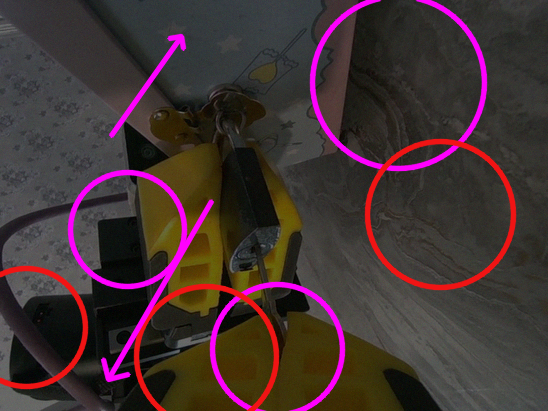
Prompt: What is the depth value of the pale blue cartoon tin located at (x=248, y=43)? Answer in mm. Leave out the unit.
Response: 92

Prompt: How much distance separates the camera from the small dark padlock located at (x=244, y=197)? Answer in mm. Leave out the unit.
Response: 95

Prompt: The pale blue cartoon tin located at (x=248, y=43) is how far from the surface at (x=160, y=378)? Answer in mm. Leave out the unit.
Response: 84

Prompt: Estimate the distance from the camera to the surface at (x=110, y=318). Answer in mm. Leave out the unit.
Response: 148

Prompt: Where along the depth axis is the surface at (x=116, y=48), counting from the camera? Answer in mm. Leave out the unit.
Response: 81

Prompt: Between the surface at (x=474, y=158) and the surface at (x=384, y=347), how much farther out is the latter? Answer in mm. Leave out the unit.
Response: 102

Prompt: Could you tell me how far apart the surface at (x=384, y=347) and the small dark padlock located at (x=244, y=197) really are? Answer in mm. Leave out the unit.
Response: 145

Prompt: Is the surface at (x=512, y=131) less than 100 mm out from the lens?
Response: Yes

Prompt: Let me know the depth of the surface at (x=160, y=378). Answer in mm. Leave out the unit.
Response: 61

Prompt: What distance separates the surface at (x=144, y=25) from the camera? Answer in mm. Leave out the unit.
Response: 80

